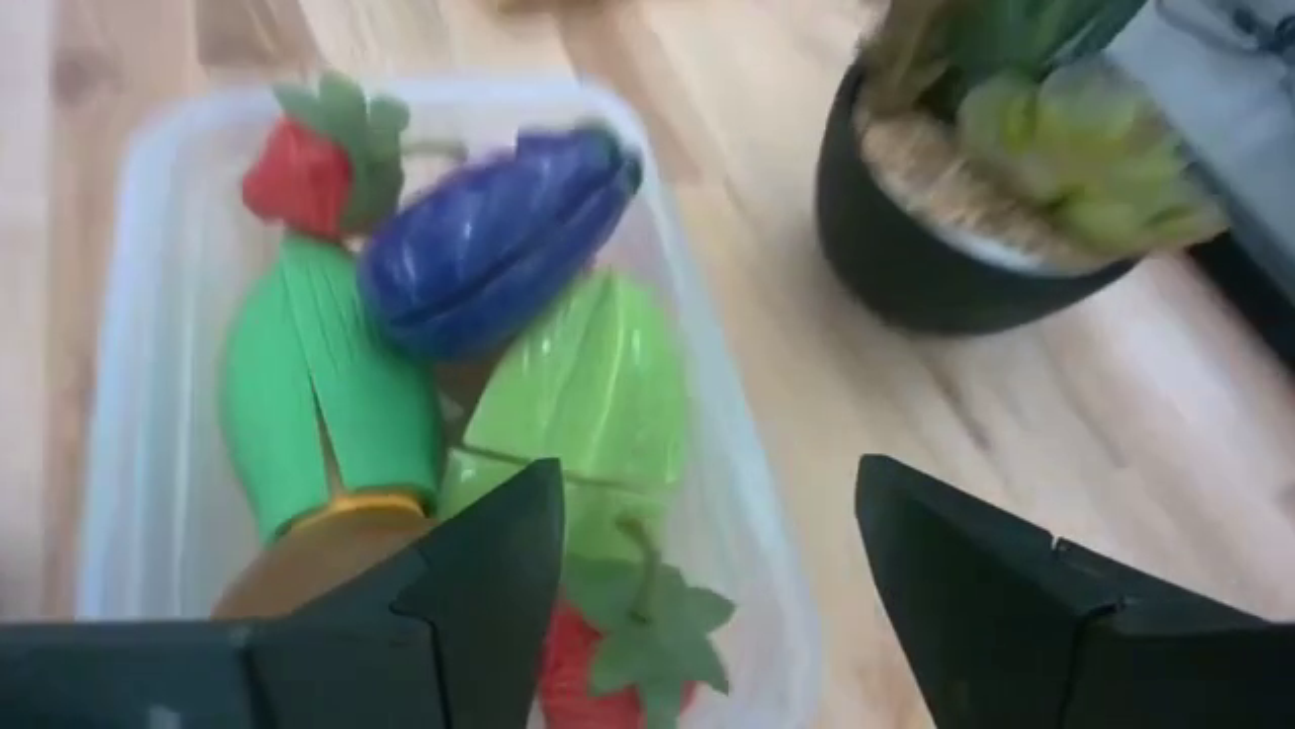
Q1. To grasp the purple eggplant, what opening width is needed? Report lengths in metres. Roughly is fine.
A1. 0.03 metres

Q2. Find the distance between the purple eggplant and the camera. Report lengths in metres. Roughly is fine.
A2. 0.13 metres

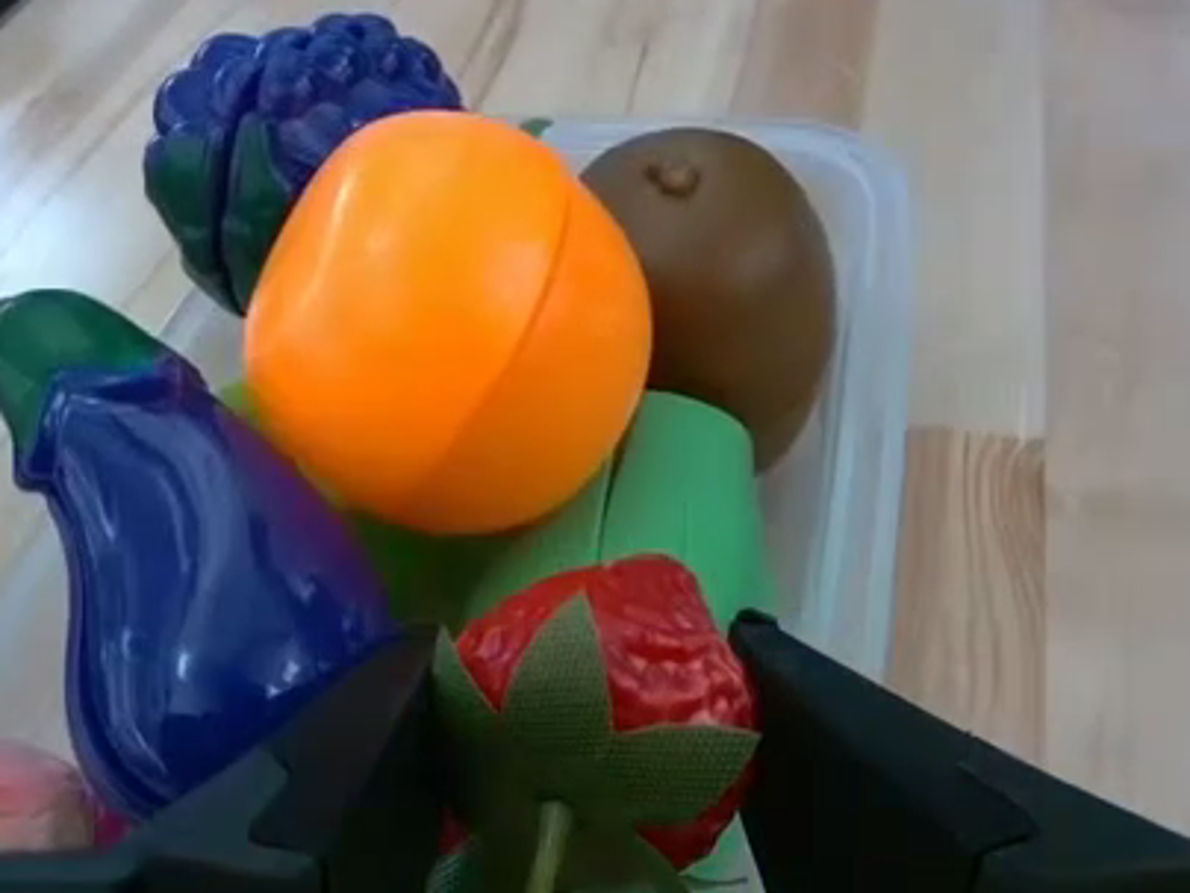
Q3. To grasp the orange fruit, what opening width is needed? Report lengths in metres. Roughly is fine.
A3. 0.05 metres

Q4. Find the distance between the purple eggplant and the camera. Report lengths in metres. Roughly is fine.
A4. 0.10 metres

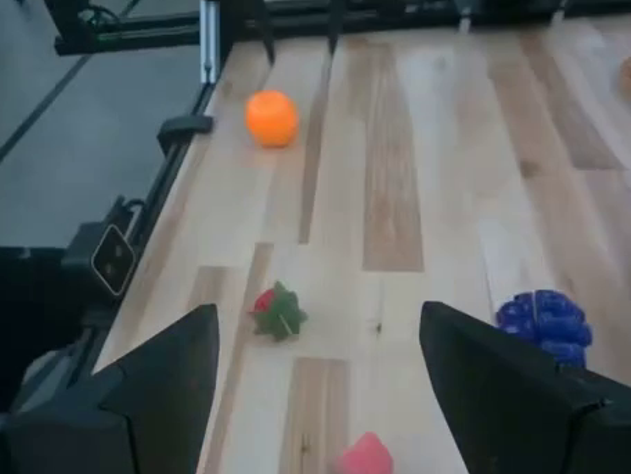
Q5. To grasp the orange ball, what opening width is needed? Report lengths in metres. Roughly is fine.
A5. 0.05 metres

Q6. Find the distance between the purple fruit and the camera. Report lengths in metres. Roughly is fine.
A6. 0.25 metres

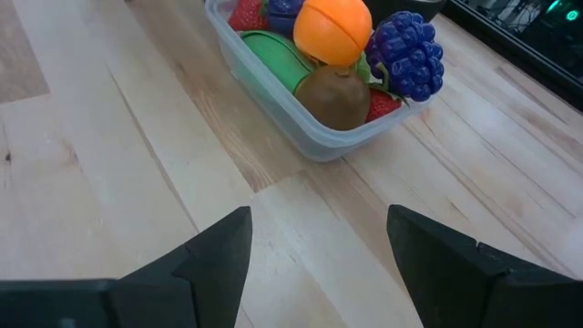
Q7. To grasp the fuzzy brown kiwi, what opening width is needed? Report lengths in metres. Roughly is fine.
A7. 0.05 metres

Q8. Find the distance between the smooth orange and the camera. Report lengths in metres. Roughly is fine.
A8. 0.19 metres

